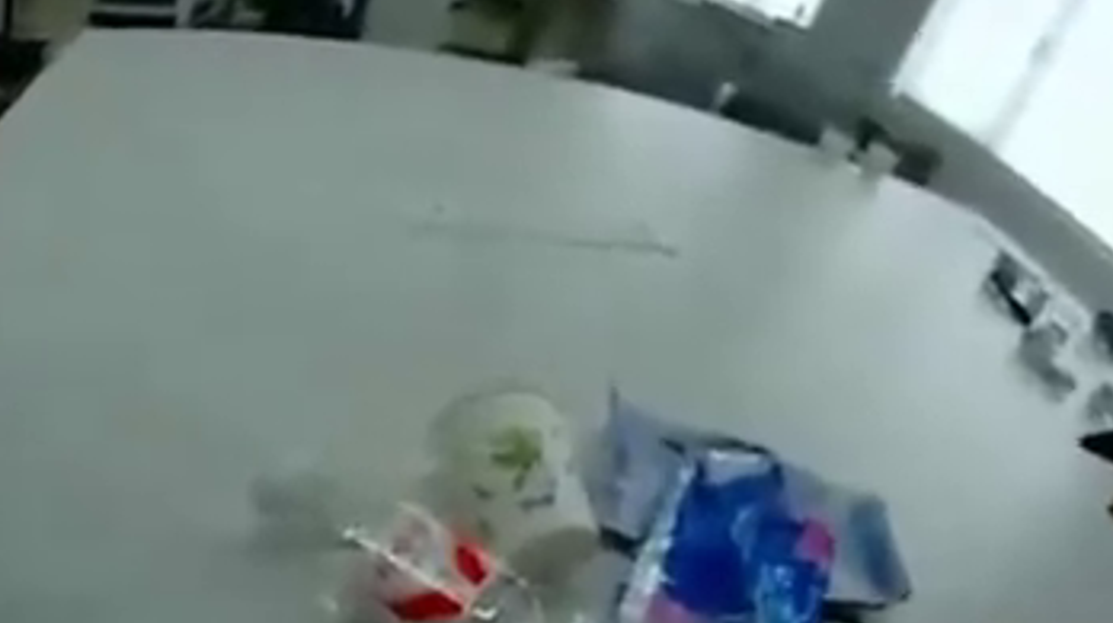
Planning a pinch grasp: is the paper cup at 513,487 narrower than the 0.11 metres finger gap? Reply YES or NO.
YES.
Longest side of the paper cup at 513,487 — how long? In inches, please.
close to 3.7 inches
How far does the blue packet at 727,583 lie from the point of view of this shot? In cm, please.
Maybe 32.7 centimetres.
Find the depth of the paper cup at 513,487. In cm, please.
30.5 centimetres or so.
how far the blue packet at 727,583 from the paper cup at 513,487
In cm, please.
About 11.6 centimetres.
